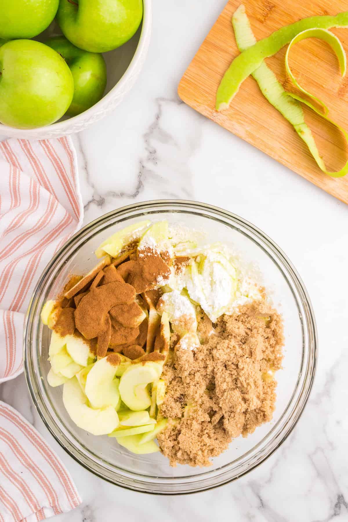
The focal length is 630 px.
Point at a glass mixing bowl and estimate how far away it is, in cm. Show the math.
Location: (286, 377)
Edges: (75, 459), (278, 248)
Span in pixels = sqrt((278 - 75)^2 + (459 - 248)^2) = 293 px
True span: about 27.1 cm
Distance from the camera = focal length * true span / span in pixels = 630 * 27.1 / 293 = 58.3 cm
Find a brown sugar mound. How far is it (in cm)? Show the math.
Location: (221, 386)
Edges: (171, 464), (272, 309)
Span in pixels = sqrt((272 - 171)^2 + (464 - 309)^2) = 185 px
True span: about 15.8 cm
Distance from the camera = focal length * true span / span in pixels = 630 * 15.8 / 185 = 53.8 cm
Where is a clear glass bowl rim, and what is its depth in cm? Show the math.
Location: (288, 412)
Edges: (167, 494), (204, 203)
Span in pixels = sqrt((204 - 167)^2 + (494 - 203)^2) = 293 px
True span: about 27.0 cm
Distance from the camera = focal length * true span / span in pixels = 630 * 27.0 / 293 = 58.1 cm
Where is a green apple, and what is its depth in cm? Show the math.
Location: (82, 73)
Edges: (62, 36), (94, 104)
Span in pixels = sqrt((94 - 62)^2 + (104 - 36)^2) = 75 px
True span: about 6.3 cm
Distance from the camera = focal length * true span / span in pixels = 630 * 6.3 / 75 = 52.9 cm
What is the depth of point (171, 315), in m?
0.55
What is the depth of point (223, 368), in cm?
53.8
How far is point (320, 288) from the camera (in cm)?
61.9
